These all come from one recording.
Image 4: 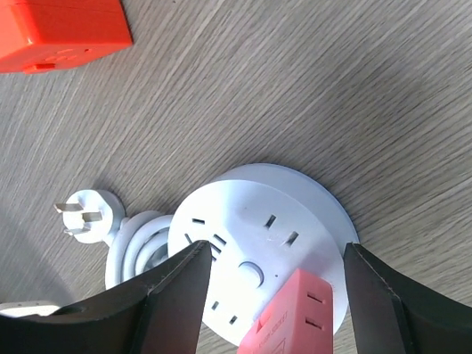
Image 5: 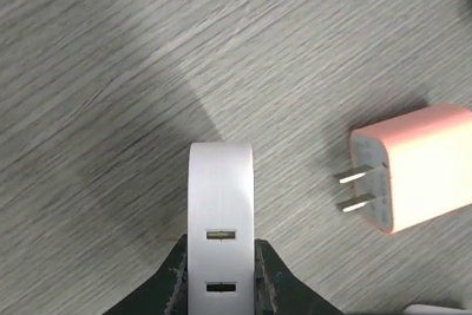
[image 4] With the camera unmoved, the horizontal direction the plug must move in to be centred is right.
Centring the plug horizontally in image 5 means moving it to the left.
